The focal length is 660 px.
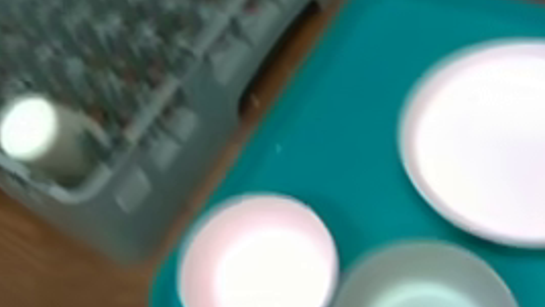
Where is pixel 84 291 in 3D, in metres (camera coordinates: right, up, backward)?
(-0.168, -0.123, -0.575)

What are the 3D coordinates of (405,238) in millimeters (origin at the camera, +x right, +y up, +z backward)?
(101, -66, -527)

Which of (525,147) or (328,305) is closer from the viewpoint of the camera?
(328,305)

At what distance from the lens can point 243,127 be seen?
0.631 metres

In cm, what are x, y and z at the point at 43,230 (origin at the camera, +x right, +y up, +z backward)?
(-22.3, -7.5, -62.4)

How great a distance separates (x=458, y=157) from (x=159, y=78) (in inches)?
12.02

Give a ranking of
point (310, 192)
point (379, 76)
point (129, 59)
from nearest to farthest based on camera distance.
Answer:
point (310, 192)
point (379, 76)
point (129, 59)

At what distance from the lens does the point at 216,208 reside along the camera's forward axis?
57.6cm

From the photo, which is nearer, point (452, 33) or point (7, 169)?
point (7, 169)

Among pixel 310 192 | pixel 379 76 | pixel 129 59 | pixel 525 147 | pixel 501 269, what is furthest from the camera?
pixel 129 59

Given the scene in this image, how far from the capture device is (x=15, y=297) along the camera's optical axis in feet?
1.937

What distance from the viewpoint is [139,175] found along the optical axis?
0.539 metres

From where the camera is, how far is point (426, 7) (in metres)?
0.651

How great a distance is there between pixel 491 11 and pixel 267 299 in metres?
0.336

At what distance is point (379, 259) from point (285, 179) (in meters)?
0.135

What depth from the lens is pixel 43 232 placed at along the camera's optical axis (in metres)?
0.623

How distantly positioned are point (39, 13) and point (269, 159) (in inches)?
14.48

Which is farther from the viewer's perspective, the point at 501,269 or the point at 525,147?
the point at 525,147

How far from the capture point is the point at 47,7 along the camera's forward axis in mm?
773

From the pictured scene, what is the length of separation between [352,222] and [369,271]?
70 millimetres

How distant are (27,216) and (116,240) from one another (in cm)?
14.5

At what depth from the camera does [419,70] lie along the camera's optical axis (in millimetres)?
612

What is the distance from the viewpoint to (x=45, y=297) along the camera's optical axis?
1.910ft
